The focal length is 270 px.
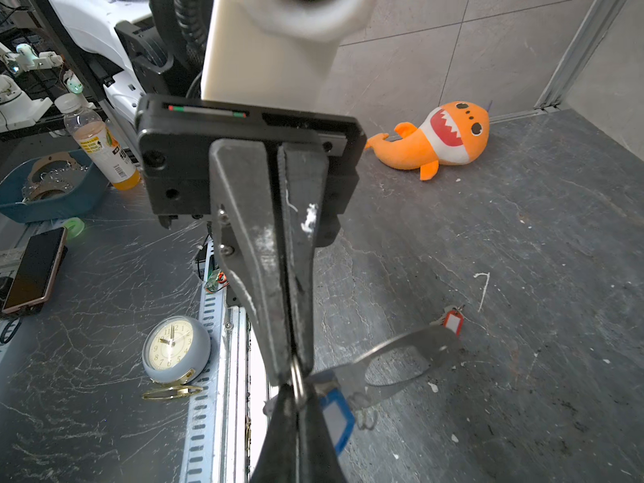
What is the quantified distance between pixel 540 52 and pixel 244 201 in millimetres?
855

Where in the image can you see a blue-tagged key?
(333,413)

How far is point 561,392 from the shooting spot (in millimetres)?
355

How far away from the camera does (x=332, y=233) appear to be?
0.16 meters

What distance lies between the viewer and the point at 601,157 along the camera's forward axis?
581 mm

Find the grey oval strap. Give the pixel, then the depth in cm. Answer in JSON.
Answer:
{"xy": [402, 340], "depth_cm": 39.5}

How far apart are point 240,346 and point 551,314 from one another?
1.466ft

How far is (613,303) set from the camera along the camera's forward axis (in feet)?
1.36

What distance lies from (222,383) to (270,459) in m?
0.36

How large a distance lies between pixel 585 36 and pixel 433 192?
1.559 ft

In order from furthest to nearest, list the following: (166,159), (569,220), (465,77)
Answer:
(465,77) > (569,220) > (166,159)

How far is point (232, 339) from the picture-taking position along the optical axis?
0.41 metres

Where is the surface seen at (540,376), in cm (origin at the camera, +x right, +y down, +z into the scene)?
(27.2, 15.9, 36.6)

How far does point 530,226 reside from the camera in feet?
1.63

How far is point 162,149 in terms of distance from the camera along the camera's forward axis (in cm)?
9.5

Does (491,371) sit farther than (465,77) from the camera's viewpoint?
No

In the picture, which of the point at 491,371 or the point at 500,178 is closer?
the point at 491,371

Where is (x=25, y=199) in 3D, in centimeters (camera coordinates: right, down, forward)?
(-70.7, -9.6, 58.5)

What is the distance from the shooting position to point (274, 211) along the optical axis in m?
0.10
